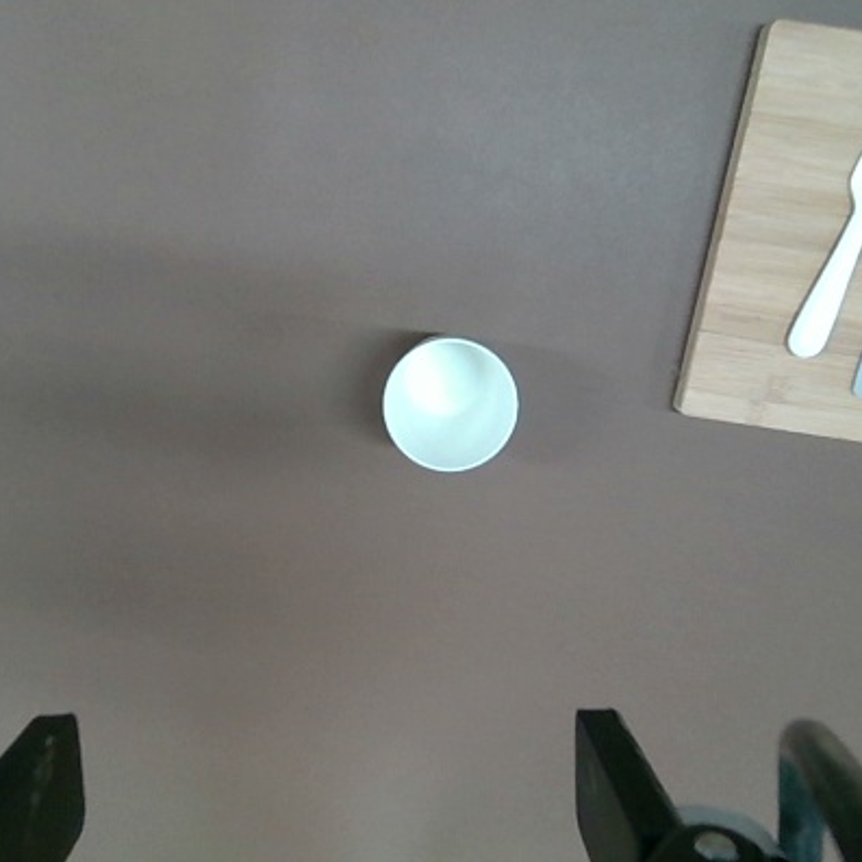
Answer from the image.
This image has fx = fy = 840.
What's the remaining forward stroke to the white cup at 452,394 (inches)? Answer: roughly 15.1 in
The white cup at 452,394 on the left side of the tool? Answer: nope
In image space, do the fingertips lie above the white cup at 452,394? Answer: nope
